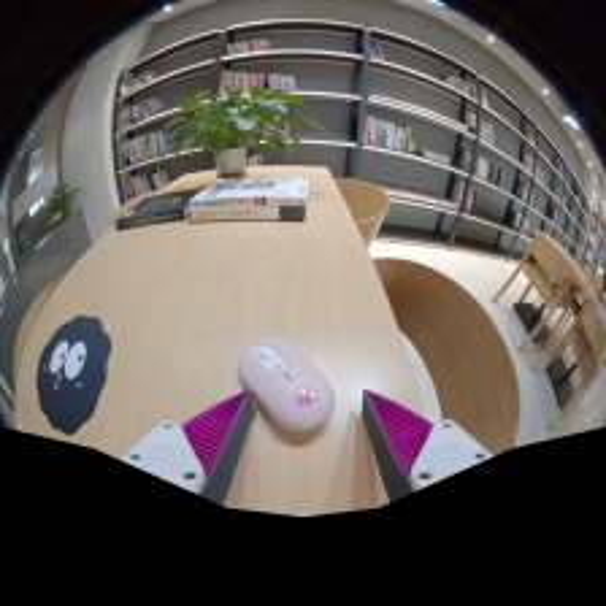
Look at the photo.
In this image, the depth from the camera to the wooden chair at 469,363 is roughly 320 millimeters.
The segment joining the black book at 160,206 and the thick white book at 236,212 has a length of 243 millimeters.
